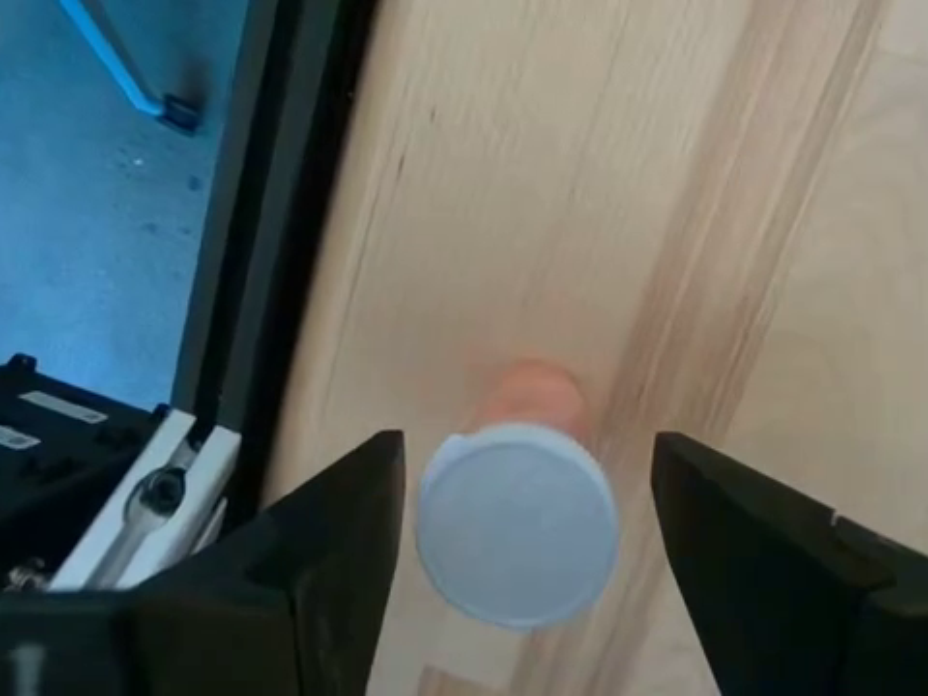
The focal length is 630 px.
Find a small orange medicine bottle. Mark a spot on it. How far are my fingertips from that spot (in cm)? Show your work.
Where the fingertips would meet: pixel (543, 447), depth: about 10.9 cm
Small orange medicine bottle: pixel (519, 521), depth: about 7.8 cm
Ahead = object depth - fingertip depth = 7.8 - 10.9 = -3.1 cm
Right of the fingertips: about -0.6 cm
Down from the fingertips: about 0.4 cm
Straight-line distance = sqrt(ahead^2 + right^2 + down^2) = sqrt((-3.1)^2 + (-0.6)^2 + 0.4^2) = 3.2 cm
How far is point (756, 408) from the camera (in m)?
0.132
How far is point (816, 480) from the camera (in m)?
0.132
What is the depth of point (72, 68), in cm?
98.7
